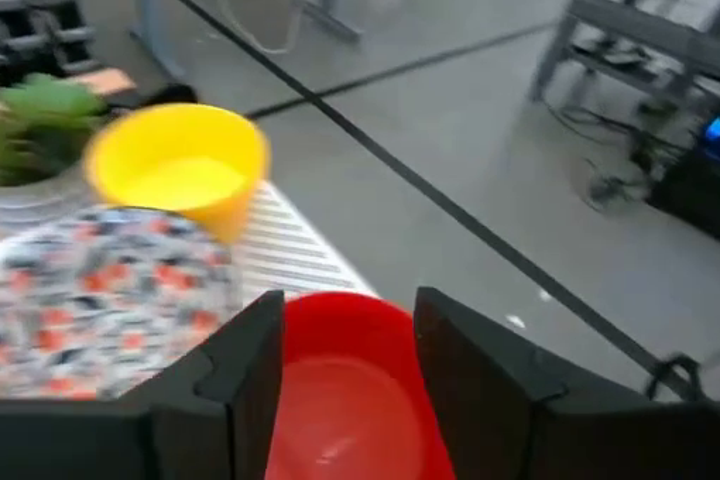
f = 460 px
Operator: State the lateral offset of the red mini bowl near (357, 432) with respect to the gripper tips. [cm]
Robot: Right: 1.9 cm.
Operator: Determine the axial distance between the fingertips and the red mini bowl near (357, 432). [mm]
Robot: 95 mm.
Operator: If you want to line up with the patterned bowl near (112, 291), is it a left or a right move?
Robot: Left.
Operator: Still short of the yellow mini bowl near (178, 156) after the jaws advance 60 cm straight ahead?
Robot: No.
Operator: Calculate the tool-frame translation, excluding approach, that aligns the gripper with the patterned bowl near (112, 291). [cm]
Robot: Left: 12.3 cm and down: 7.3 cm.
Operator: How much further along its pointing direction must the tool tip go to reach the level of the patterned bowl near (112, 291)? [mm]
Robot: 143 mm.
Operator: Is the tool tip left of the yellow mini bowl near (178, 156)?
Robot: No.
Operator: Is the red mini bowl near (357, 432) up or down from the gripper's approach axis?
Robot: Down.
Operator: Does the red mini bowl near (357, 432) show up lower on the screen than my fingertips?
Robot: Yes.
